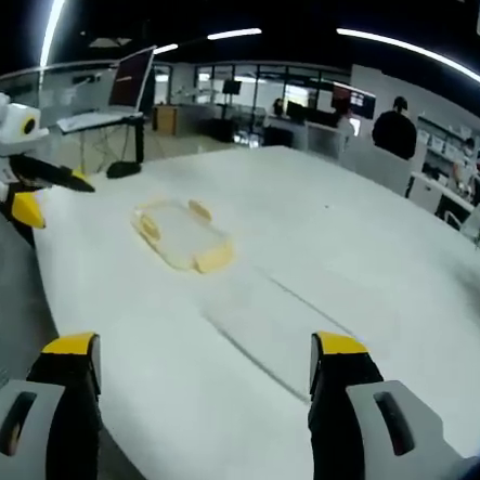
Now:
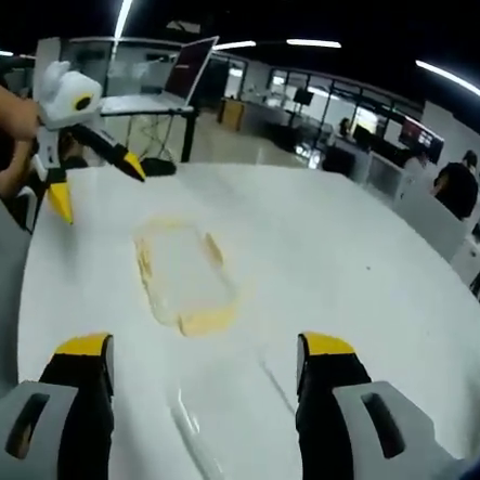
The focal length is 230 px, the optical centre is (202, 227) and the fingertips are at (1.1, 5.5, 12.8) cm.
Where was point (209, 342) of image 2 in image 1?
[223, 274]
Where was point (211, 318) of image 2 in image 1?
[218, 258]
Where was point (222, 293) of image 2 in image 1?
[219, 240]
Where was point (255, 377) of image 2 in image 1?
[268, 290]
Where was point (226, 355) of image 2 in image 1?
[241, 279]
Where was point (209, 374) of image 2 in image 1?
[233, 295]
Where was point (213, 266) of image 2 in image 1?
[203, 223]
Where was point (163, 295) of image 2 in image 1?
[172, 250]
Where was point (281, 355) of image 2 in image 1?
[283, 273]
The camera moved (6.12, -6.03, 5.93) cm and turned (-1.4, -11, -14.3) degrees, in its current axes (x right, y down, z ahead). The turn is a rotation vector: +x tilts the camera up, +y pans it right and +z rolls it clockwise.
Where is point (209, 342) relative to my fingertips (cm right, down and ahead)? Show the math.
Match in image 1: (223, 274)
Lens distortion: too large to triangulate
Estimated depth ≈ 22.8 cm
Right of the camera ≈ 0.7 cm
Down from the camera ≈ 12.5 cm
Offset = (right, down, depth) - fingertips = (0.7, 12.5, 22.8) - (1.1, 5.5, 12.8) = (-0.4, 7.0, 10.0) cm
Would closing now pinch that exact spot? no
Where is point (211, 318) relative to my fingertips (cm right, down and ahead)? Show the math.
Match in image 1: (218, 258)
Lens distortion: too large to triangulate
Estimated depth ≈ 25.2 cm
Right of the camera ≈ 1.0 cm
Down from the camera ≈ 10.5 cm
Offset = (right, down, depth) - fingertips = (1.0, 10.5, 25.2) - (1.1, 5.5, 12.8) = (-0.1, 5.0, 12.4) cm
Would closing now pinch that exact spot? no
